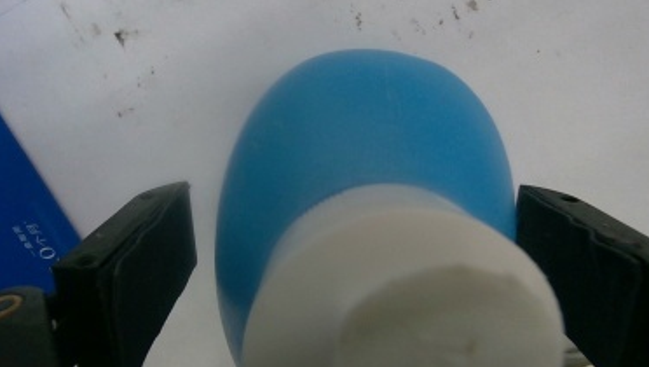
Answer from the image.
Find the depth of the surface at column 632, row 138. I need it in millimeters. 227 mm
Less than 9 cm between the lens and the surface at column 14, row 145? no
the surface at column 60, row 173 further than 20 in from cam no
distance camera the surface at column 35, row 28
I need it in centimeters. 20.1 cm
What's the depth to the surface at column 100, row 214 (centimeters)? 22.4 cm
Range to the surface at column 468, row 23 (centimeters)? 21.0 cm
